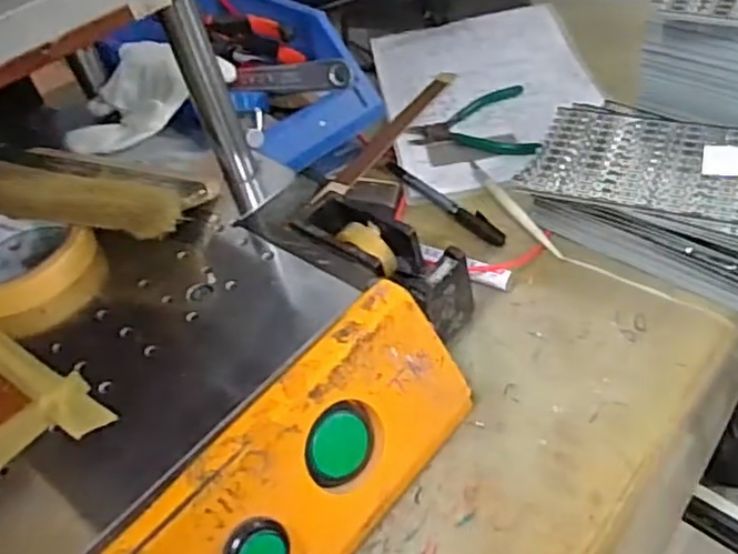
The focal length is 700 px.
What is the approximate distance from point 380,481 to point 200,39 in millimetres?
297

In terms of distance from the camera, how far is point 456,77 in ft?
2.368

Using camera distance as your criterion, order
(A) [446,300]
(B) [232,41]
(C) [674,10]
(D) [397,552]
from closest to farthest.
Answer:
(D) [397,552]
(A) [446,300]
(C) [674,10]
(B) [232,41]

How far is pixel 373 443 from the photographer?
0.408m

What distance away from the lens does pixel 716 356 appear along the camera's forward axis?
44.1cm

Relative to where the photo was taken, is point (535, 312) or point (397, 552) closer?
point (397, 552)

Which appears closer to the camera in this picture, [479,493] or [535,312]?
[479,493]

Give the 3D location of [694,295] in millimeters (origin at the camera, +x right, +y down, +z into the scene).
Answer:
(235, 14, 479)

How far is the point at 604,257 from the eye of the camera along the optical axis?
1.697 ft

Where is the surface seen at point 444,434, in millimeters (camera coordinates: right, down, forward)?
(48, 97, 433)

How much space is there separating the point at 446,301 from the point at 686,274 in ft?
0.589

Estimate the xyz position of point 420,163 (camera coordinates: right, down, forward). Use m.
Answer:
(0.048, -0.103, 0.628)

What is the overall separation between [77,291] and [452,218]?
280 mm

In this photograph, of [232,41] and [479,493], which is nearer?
[479,493]

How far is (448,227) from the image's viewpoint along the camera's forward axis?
0.567 m

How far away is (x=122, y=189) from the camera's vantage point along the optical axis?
466mm

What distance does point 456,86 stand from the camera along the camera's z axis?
0.710 metres

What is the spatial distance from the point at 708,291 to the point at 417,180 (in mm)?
259

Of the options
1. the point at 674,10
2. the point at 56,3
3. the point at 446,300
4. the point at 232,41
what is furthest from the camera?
the point at 232,41

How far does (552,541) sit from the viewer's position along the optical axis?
0.384 m

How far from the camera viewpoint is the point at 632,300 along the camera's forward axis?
0.486m

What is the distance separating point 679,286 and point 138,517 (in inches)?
14.74

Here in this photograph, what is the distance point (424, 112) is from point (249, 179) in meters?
0.227
